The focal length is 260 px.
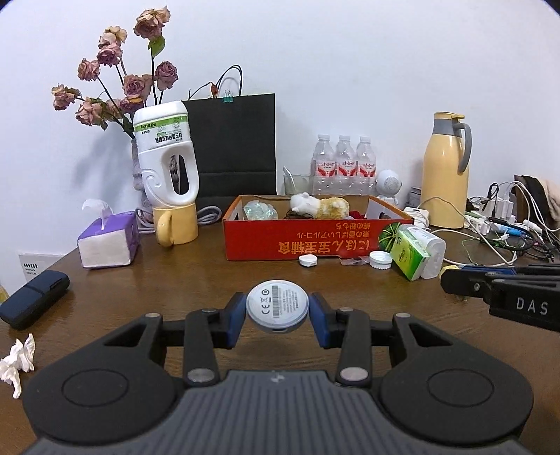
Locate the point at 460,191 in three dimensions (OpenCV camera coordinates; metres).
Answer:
(0.475, -0.113, 0.558)

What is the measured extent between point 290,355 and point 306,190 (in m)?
0.580

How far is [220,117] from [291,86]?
23.6 centimetres

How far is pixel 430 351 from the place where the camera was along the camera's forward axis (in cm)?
6.1

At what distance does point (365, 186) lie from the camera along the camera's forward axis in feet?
2.396

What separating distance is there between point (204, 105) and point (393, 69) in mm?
588

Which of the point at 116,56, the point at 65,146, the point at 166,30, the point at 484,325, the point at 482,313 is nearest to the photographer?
the point at 484,325

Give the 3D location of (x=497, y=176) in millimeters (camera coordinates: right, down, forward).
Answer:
(867, -232, 749)

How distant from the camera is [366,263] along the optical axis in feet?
1.351

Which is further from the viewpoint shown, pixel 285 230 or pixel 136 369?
pixel 285 230

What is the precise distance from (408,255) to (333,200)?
0.234 metres

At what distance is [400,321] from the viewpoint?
0.085 meters

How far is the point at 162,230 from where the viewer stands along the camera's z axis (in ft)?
1.450

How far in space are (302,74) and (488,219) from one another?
26.57 inches

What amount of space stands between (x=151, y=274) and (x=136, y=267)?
45mm

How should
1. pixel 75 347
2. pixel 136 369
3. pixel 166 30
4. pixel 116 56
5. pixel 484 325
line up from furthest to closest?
1. pixel 166 30
2. pixel 116 56
3. pixel 484 325
4. pixel 75 347
5. pixel 136 369

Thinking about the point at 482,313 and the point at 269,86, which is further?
the point at 269,86

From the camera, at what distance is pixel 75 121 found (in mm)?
644

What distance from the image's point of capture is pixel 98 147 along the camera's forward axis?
68.3cm

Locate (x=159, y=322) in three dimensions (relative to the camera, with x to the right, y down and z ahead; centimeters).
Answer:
(-4.5, 3.3, 8.8)

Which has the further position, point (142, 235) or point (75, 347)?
point (142, 235)

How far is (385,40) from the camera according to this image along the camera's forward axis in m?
0.609

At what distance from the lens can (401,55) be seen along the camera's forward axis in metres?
0.626
